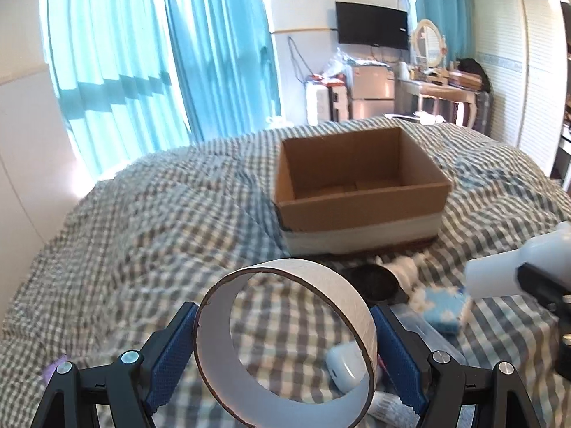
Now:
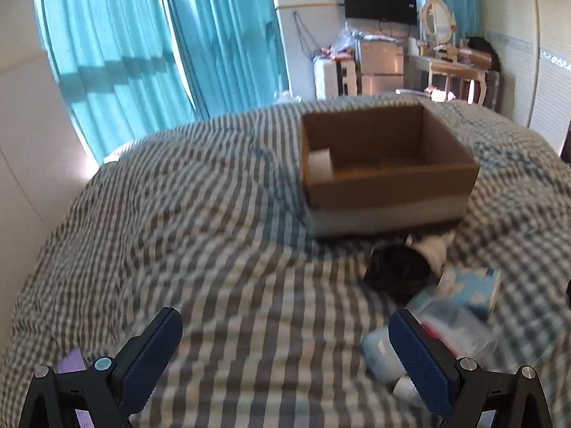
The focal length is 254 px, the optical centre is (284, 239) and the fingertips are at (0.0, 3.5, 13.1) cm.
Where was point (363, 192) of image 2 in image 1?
[332, 213]
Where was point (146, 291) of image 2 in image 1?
[129, 302]
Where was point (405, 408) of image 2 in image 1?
[371, 421]
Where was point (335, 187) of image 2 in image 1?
[307, 208]
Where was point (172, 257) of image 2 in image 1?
[154, 273]
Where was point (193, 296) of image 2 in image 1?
[169, 308]
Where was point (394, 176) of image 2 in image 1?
[361, 197]
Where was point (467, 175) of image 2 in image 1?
[439, 194]
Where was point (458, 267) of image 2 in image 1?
[430, 286]
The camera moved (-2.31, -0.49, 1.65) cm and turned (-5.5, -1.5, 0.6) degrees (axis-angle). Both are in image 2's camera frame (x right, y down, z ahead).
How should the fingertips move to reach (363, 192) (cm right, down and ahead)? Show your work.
Match in image 1: (332, 213)
Lens distortion: too large to triangulate
Depth ≈ 25.7 cm
Right of the camera ≈ 8.3 cm
Down from the camera ≈ -5.0 cm
Offset = (right, down, depth) − fingertips = (8.3, -5.0, 25.7) − (0.0, 3.5, 13.1) = (8.3, -8.5, 12.6) cm
Is that point where the fingertips would close? no
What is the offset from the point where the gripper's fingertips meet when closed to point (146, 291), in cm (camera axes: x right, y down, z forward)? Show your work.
Match in image 1: (129, 302)
Lens distortion: too large to triangulate
Depth ≈ 21.7 cm
Right of the camera ≈ -13.4 cm
Down from the camera ≈ 5.0 cm
Offset = (right, down, depth) − fingertips = (-13.4, 5.0, 21.7) − (0.0, 3.5, 13.1) = (-13.4, 1.5, 8.6) cm
Is that point where the fingertips would close? no
